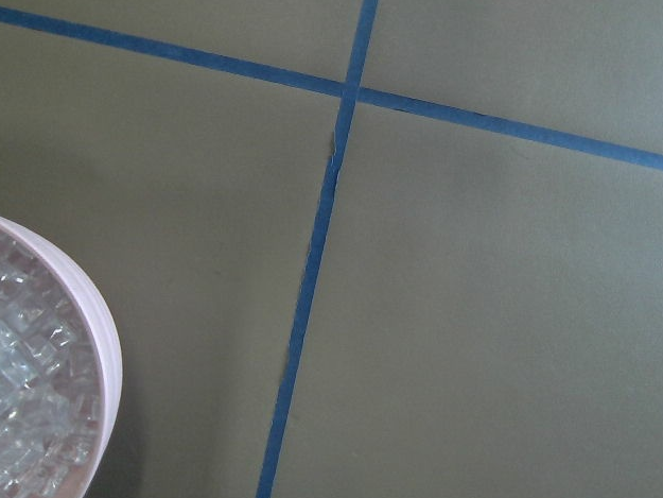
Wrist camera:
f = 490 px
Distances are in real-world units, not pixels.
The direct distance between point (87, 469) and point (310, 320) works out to 16 centimeters.
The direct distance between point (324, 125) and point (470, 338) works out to 18 centimeters.
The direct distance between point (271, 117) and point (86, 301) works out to 16 centimeters.
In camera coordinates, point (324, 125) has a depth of 33 centimeters.
